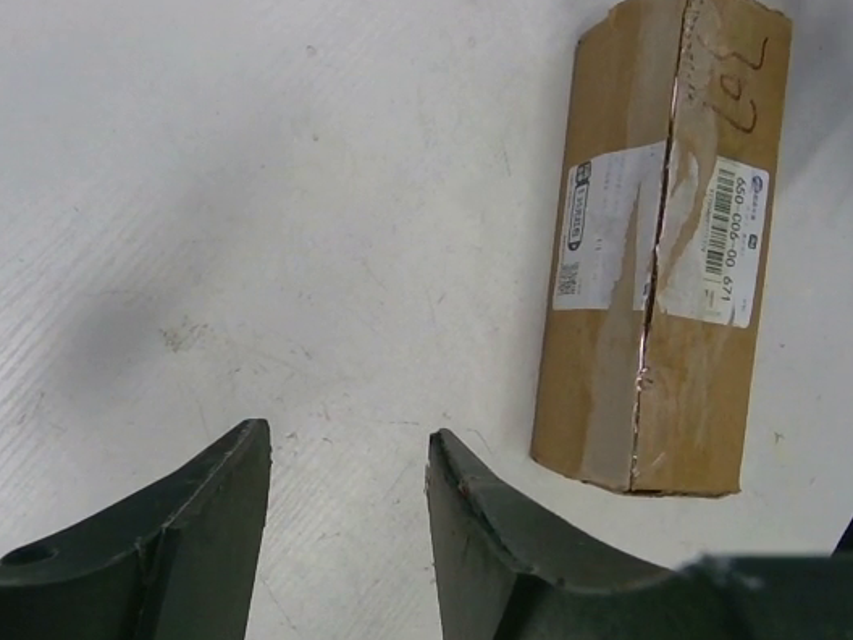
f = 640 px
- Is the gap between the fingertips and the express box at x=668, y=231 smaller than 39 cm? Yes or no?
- yes
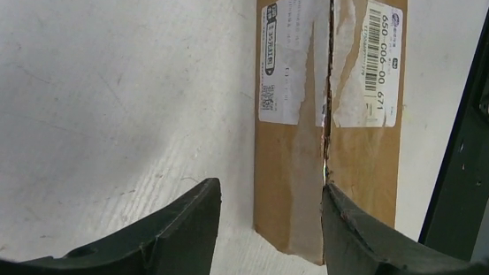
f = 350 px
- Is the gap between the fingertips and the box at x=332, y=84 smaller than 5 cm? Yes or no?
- no
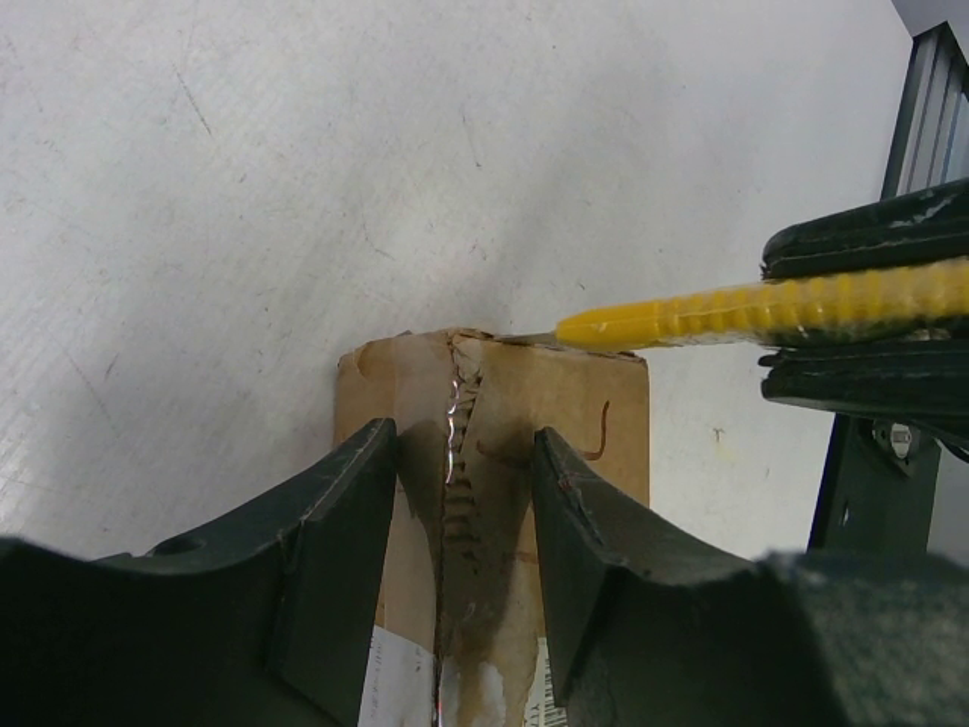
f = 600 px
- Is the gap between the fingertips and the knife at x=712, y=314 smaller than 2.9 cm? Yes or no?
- no
